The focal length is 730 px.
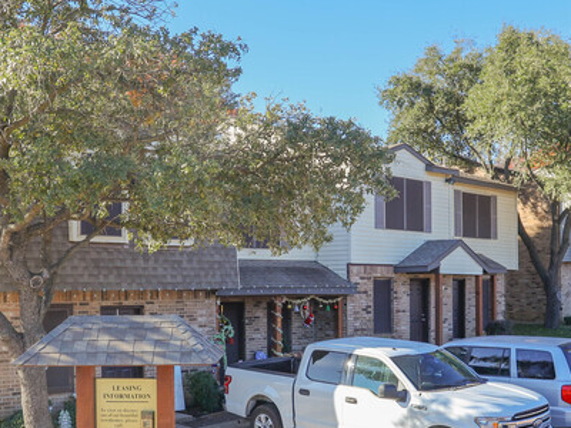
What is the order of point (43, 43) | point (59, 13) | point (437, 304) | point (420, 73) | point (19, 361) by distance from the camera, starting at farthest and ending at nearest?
point (420, 73) → point (437, 304) → point (59, 13) → point (43, 43) → point (19, 361)

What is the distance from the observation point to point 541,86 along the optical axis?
75.1 feet

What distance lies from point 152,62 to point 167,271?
5575mm

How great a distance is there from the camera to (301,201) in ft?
35.6

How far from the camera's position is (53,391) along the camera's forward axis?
13.5m

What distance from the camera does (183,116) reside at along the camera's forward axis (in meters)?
9.82

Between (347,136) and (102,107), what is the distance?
345 centimetres

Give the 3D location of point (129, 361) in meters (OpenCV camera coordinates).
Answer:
(-1.43, 1.36, 6.53)

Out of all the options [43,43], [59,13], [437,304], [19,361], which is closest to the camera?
[19,361]

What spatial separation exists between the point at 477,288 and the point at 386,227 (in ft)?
15.2

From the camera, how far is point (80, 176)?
8292mm

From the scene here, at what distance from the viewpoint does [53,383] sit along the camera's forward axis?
13.6 m

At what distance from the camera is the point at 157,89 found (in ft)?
33.6

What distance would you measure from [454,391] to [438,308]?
1297cm

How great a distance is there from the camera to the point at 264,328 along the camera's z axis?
19.0 meters

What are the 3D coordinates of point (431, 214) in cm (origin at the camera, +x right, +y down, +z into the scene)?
(468, 6, 2338)

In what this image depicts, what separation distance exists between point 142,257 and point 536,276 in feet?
70.5

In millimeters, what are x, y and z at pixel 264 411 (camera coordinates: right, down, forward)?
(-348, 3319, 11899)

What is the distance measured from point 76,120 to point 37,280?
2.10 meters

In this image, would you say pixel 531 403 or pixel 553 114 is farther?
pixel 553 114

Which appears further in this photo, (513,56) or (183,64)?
(513,56)

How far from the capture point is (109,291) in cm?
1405

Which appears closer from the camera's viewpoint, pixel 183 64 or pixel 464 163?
pixel 183 64
